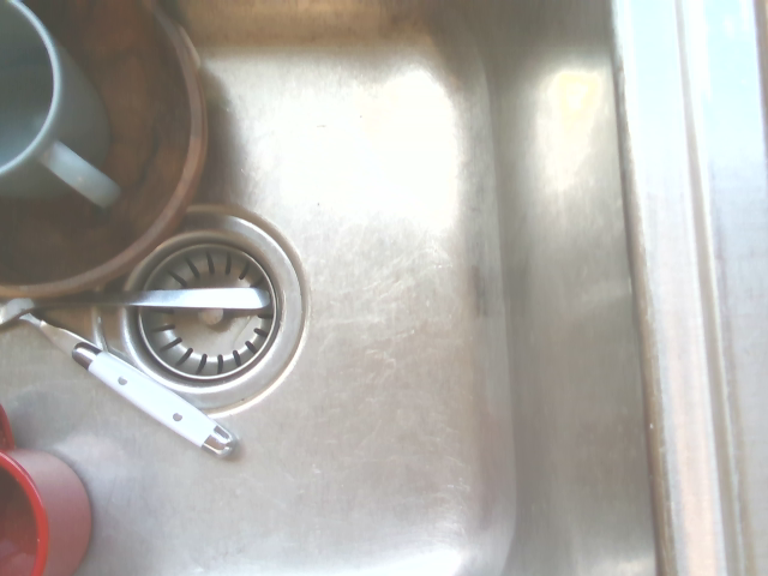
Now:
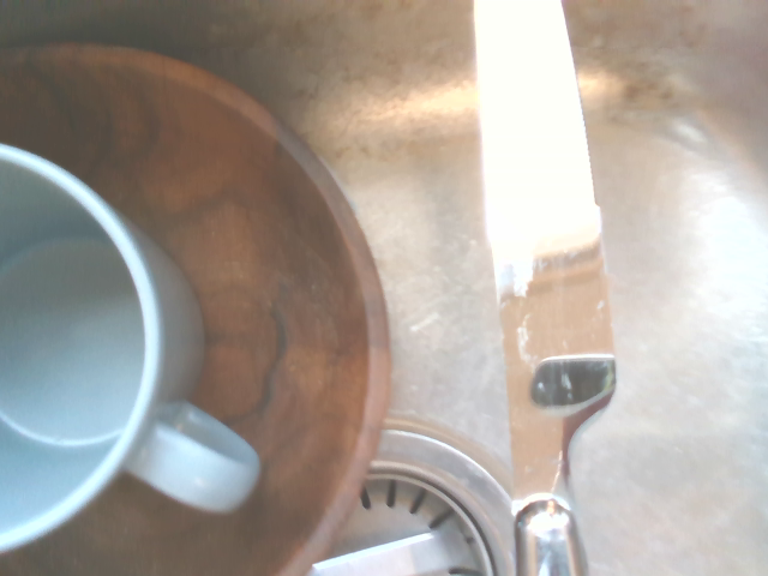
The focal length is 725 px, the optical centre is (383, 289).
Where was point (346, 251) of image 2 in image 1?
[183, 79]
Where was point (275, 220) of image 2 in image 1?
[157, 67]
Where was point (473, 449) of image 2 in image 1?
[269, 229]
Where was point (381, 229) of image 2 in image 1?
[230, 87]
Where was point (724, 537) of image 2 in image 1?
[411, 298]
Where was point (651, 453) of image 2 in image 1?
[375, 243]
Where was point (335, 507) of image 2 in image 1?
[159, 220]
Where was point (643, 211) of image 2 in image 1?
[394, 96]
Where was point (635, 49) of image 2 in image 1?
out of view
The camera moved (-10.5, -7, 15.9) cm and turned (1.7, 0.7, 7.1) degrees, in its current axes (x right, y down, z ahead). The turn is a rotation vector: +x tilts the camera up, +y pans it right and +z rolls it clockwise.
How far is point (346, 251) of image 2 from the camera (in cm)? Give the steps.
Same point in image 1: (183, 79)
Lens distortion: small
Without the rotation = (183, 79) rotated by (-1.7, -0.7, -7.1) degrees = (152, 128)
Parallax in x = 152 - 346 = -194 px
Pixels from centre = 152 - 383 = -231 px
Depth = (focal length * move right - pixels from centre * move ahead) / parallax = (725 * (-10.5) - (-231) * 15.9) / (-194) = (-7612.5 - (-3672.9)) / (-194) = -3939.6 / (-194) = 20.3 cm
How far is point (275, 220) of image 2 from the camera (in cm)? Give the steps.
Same point in image 1: (157, 67)
Lens distortion: small
Without the rotation = (157, 67) rotated by (-1.7, -0.7, -7.1) degrees = (125, 119)
Parallax in x = 125 - 275 = -150 px
Pixels from centre = 125 - 383 = -258 px
Depth = (focal length * move right - pixels from centre * move ahead) / parallax = (725 * (-10.5) - (-258) * 15.9) / (-150) = (-7612.5 - (-4102.2)) / (-150) = -3510.3 / (-150) = 23.4 cm
